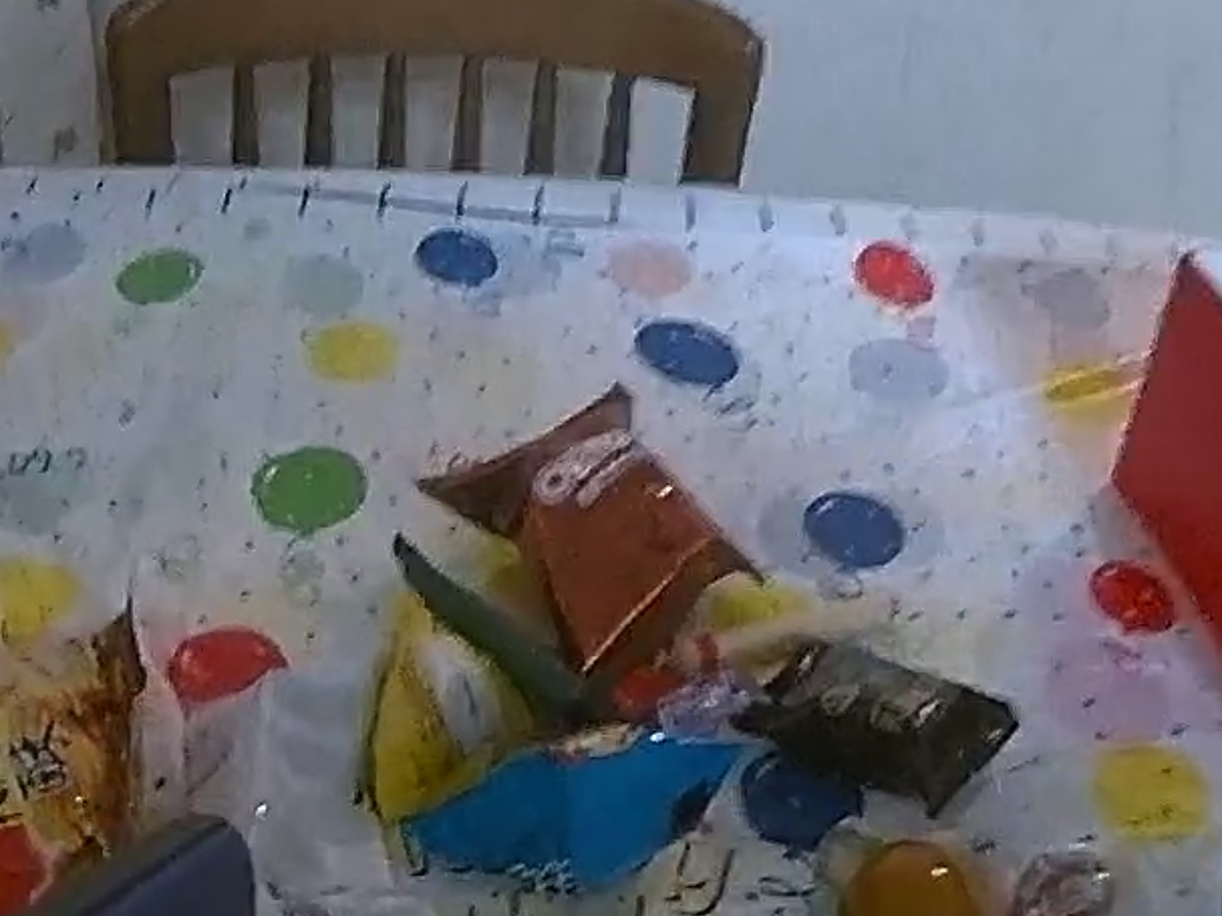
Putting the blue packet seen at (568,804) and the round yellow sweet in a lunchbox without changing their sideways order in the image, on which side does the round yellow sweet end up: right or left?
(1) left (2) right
(2)
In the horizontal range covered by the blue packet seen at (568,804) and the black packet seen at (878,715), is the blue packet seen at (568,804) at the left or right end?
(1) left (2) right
(1)
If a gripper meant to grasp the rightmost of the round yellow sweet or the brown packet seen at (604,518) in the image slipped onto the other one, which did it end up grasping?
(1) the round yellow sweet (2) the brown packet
(2)
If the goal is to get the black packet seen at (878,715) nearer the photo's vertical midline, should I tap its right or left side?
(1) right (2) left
(1)
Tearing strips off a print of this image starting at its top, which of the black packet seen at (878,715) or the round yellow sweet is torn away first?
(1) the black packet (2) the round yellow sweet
(1)
